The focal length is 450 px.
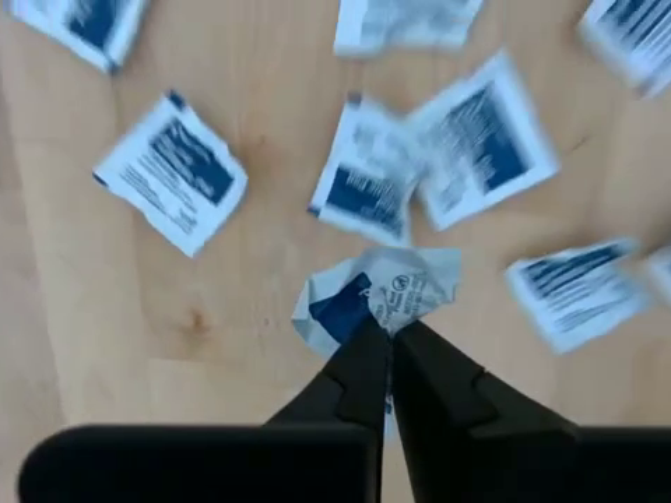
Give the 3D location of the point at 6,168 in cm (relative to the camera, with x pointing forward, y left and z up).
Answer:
(18.6, 13.6, 3.4)

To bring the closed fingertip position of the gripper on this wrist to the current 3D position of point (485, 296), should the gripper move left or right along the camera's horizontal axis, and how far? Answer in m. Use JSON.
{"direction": "right", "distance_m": 0.051}

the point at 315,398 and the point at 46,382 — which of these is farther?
the point at 46,382

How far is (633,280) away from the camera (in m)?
0.181

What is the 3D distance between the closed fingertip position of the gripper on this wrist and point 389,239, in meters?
0.078

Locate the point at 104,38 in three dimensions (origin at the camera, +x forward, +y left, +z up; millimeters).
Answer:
(164, 84, 77)

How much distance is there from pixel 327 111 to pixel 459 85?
0.159ft

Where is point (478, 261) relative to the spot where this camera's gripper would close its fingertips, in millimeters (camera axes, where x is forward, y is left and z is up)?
(75, -47, 15)

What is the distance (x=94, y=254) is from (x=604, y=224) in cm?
21.1

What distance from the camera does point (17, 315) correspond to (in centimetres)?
20.8

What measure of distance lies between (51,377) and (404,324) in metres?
0.201

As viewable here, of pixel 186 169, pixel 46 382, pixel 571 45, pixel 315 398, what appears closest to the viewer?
pixel 315 398

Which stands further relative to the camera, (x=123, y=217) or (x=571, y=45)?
(x=123, y=217)

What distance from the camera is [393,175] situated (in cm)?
17.2

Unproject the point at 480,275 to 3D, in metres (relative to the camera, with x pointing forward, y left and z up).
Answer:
(0.185, -0.060, -0.010)

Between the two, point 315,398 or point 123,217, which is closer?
point 315,398

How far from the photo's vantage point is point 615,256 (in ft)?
0.584

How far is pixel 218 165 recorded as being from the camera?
17.7 centimetres

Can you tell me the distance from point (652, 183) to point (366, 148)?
0.109 metres

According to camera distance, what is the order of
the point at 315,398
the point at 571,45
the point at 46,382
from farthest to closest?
1. the point at 46,382
2. the point at 571,45
3. the point at 315,398

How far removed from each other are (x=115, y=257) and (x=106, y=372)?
0.060 m

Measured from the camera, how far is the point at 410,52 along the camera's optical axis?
0.161m

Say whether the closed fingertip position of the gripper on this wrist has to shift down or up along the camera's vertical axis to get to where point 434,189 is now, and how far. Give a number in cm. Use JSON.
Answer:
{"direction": "up", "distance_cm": 4.3}

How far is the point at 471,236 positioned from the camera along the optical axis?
0.180 metres

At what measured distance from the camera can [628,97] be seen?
0.160m

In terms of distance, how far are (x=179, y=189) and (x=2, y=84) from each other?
0.078 metres

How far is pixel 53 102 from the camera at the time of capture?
6.92 inches
